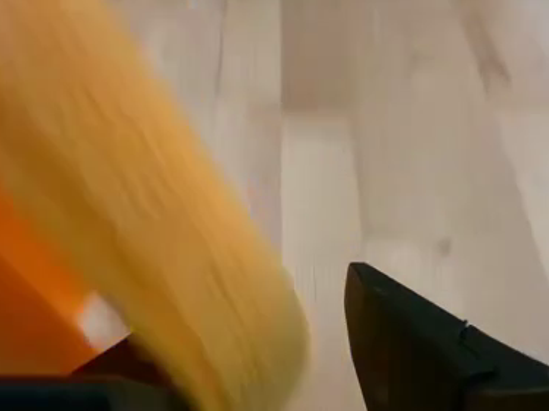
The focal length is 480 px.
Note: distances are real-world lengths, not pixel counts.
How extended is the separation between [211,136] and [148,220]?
25.7 centimetres

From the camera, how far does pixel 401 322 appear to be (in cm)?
7.6

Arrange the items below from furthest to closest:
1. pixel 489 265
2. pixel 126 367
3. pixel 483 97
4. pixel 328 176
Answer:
1. pixel 483 97
2. pixel 328 176
3. pixel 489 265
4. pixel 126 367

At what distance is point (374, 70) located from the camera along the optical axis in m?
0.354

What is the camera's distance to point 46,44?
7.0 cm

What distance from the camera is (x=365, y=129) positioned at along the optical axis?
32.3cm

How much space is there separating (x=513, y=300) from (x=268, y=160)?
16.3 cm

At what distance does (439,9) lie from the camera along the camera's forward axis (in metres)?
0.390

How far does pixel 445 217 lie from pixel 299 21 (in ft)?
0.685

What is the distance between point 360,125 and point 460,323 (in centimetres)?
26.3

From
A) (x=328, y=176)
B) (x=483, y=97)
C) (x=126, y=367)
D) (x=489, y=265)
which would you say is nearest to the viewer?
(x=126, y=367)

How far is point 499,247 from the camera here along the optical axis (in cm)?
27.0

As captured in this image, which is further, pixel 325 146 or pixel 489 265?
pixel 325 146

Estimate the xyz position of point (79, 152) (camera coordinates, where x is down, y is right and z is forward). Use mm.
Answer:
(-8, -30, 71)

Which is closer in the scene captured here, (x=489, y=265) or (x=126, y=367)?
(x=126, y=367)

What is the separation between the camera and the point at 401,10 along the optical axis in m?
0.391

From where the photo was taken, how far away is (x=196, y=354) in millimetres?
67

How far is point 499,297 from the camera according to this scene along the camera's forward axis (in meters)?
0.254

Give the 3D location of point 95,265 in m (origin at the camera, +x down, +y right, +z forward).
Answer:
(0.009, -0.028, 0.074)

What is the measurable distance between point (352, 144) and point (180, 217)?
25.1 centimetres

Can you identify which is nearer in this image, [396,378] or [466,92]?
[396,378]

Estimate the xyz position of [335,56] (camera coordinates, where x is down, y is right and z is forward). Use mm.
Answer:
(-114, 46, 365)

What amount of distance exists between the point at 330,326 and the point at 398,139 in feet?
0.450
